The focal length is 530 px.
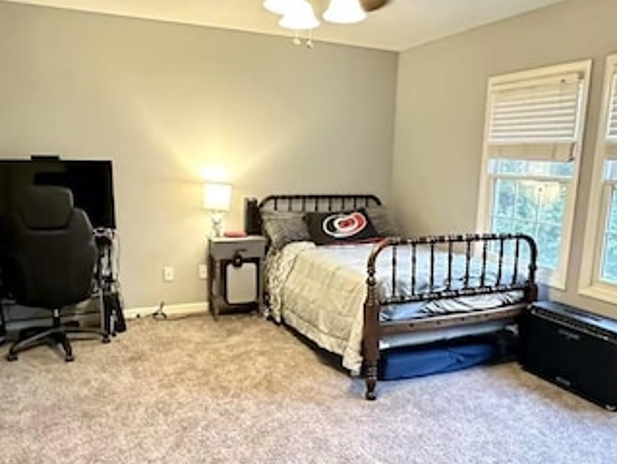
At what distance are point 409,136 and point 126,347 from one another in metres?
3.27

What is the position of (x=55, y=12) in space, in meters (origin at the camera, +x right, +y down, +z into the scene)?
(-1.90, -1.63, 4.06)

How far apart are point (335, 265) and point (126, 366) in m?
1.58

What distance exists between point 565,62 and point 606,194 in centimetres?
95

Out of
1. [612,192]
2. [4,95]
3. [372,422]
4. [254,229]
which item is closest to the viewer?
[372,422]

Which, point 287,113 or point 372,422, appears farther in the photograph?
point 287,113

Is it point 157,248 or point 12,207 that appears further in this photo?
point 157,248

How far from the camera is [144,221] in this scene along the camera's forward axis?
14.8 feet

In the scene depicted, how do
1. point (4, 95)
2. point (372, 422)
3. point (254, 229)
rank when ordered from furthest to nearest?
point (254, 229)
point (4, 95)
point (372, 422)

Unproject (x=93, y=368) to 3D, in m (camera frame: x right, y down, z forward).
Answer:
(-1.42, 0.91, 3.46)

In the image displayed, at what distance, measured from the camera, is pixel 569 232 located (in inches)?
143

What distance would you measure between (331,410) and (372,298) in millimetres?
693

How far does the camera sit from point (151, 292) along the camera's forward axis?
15.1ft

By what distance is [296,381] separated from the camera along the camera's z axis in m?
3.33

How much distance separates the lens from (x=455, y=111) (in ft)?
15.3

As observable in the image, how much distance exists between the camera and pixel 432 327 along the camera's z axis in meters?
3.36

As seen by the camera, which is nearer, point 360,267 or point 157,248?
point 360,267

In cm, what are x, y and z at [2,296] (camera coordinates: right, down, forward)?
(-215, 47, 369)

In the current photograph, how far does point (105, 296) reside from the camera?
404 centimetres

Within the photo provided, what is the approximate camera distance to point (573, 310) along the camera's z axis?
3521 millimetres

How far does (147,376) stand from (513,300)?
2524 mm

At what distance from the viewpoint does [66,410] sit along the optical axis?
113 inches

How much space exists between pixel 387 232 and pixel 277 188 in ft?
3.77
